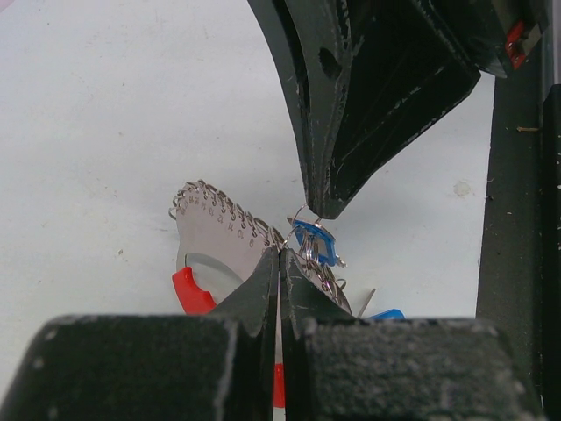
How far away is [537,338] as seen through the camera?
0.650 ft

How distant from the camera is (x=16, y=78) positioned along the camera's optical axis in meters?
0.421

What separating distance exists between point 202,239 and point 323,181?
0.345 feet

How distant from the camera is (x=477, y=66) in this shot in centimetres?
11.7

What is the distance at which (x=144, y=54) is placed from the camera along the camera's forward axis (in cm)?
39.8

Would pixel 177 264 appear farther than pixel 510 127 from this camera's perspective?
No

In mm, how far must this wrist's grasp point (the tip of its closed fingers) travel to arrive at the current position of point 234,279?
89

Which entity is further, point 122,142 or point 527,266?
point 122,142

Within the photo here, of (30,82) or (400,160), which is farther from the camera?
(30,82)

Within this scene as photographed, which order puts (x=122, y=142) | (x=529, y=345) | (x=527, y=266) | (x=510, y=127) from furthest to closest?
1. (x=122, y=142)
2. (x=510, y=127)
3. (x=527, y=266)
4. (x=529, y=345)

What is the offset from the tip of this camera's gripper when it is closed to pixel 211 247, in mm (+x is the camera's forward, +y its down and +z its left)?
(57, 3, 41)

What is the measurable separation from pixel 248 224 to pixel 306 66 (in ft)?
0.330

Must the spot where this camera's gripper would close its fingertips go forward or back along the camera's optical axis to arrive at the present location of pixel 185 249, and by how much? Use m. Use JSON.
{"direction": "forward", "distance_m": 0.078}

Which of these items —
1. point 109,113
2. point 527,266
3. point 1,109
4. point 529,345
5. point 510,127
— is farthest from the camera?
point 1,109

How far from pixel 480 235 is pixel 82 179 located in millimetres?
329

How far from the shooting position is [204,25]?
15.99 inches

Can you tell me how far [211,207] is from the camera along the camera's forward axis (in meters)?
0.207

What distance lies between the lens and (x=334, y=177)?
13.6 centimetres

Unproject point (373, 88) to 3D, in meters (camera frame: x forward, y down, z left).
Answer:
(0.117, -0.043, -0.031)

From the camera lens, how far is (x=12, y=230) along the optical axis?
29.6 centimetres

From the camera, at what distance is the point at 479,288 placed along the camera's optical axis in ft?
0.714

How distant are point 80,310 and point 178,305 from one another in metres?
0.076

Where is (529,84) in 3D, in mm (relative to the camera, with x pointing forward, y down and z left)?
(292, -111, -212)

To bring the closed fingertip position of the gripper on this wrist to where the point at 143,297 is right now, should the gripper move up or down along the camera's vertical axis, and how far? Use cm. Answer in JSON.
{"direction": "down", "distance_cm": 4.2}

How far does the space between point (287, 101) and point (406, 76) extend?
0.042 m

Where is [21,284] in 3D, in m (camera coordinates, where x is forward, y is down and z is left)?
(0.265, 0.056, 0.205)

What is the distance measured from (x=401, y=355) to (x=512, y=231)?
248 mm
